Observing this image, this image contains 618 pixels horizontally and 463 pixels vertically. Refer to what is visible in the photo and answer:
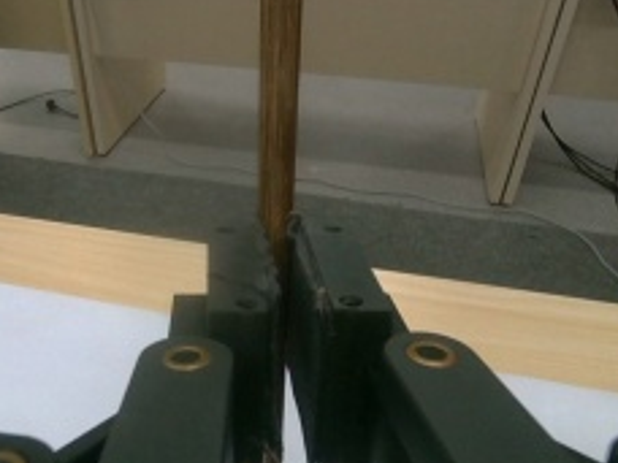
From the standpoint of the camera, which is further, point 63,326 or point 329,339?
point 63,326

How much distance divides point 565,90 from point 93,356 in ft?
4.76

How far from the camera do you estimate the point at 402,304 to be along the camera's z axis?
414 mm

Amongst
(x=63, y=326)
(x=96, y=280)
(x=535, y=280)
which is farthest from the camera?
(x=535, y=280)

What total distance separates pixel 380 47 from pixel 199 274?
1.21 m

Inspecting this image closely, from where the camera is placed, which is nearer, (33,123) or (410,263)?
(410,263)

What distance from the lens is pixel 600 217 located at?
5.567ft

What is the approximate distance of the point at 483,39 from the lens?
1466 mm

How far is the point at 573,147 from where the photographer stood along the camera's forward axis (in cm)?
197.1

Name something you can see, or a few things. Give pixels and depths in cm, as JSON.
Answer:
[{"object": "single brown chopstick", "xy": [283, 60], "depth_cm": 8.0}]

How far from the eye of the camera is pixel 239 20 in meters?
1.49

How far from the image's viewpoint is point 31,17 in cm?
156.3

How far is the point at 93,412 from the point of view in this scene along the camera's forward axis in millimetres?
299

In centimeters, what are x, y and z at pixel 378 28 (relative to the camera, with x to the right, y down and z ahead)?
(16.3, -49.6, 147.0)

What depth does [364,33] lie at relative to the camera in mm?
1480

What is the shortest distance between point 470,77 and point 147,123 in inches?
42.28

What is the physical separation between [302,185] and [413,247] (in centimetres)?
39.1

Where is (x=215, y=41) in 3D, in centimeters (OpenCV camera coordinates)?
(-24.9, -50.3, 153.8)
